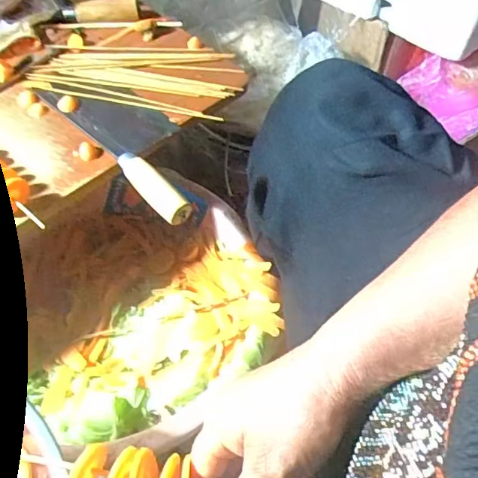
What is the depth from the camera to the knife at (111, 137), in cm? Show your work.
Edge pixels: (40, 89), (177, 224)
True span across the line of sight ≈ 22.3 cm
Apparent span = √((177 − 40)² + (224 − 89)²) = 192 px
Focal length ≈ 500 px
Distance = focal length × true span ÷ apparent span = 500 × 22.3 ÷ 192 = 58.1 cm
